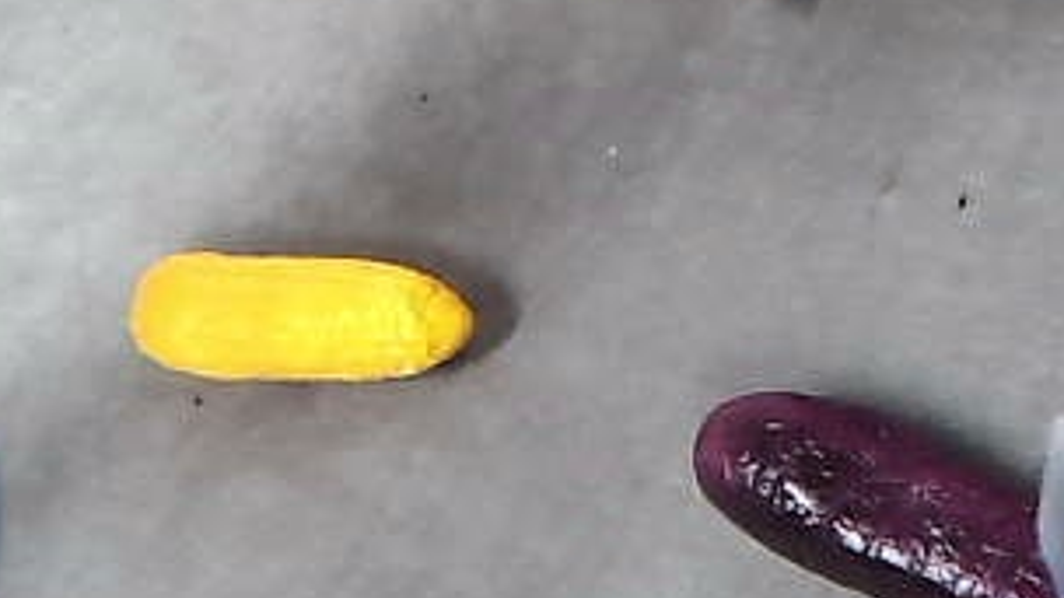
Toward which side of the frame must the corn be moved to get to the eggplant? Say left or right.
right

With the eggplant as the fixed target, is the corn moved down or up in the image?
down

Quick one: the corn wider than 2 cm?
yes

